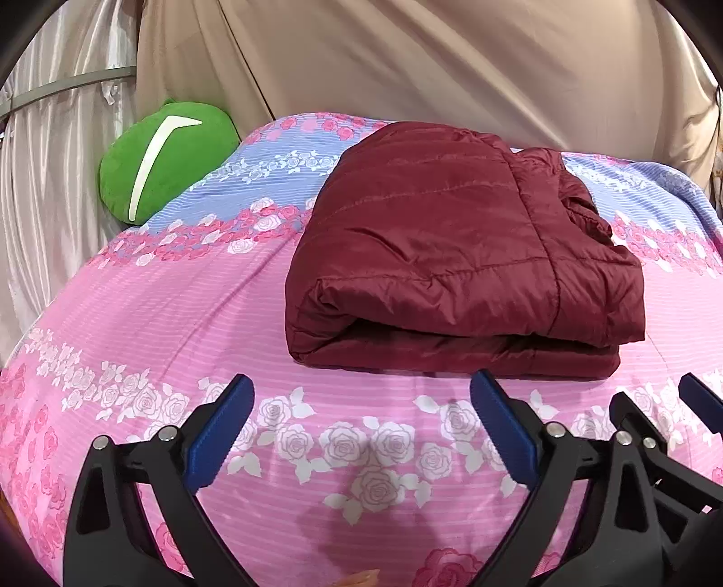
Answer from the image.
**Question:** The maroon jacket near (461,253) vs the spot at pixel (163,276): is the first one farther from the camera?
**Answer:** No

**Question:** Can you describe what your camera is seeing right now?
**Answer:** A folded maroon quilted item lies on a pink and blue floral cloth, with a green cushion-like object behind it and beige and silvery drapes in the background.

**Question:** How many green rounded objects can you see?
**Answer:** Just one.

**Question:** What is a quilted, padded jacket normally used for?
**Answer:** It is worn to keep a person warm in cold weather.

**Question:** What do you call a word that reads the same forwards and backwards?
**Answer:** A palindrome.

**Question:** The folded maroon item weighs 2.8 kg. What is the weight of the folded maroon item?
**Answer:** 2.8 kg.

